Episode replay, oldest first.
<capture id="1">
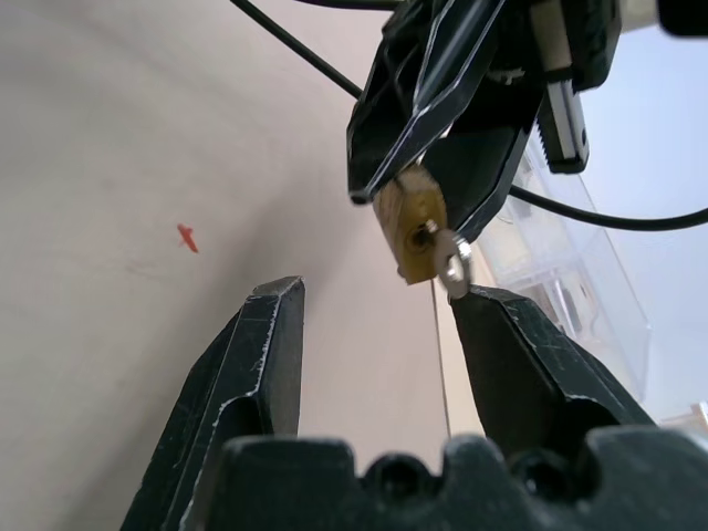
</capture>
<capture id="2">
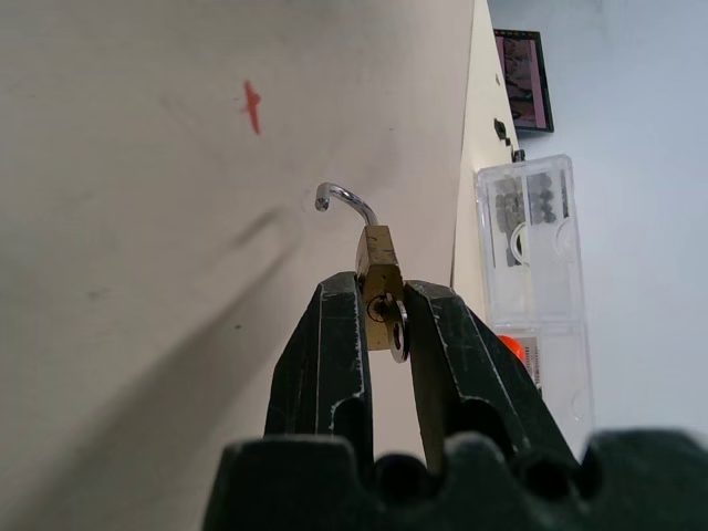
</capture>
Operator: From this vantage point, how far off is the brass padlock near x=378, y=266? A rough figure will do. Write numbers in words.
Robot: Four inches.
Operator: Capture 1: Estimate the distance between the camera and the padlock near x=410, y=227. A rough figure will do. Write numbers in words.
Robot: Four inches.
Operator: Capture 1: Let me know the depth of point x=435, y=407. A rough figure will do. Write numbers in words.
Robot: Twelve inches.
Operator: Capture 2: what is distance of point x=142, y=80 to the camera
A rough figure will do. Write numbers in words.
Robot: Four inches.
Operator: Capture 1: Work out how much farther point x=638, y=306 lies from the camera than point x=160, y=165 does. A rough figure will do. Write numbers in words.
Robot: Thirteen inches.
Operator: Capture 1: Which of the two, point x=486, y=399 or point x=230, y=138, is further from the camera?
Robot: Point x=230, y=138.
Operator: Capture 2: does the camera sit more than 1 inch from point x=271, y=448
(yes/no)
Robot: Yes.
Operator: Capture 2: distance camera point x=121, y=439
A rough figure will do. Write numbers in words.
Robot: Three inches.
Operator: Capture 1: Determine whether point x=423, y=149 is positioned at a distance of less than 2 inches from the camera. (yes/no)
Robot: No.
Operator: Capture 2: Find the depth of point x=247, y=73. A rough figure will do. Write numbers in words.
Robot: Five inches.
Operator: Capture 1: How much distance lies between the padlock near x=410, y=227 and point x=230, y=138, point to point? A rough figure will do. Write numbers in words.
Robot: Eight inches.
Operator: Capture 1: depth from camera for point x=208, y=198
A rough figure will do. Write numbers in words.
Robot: Nine inches.
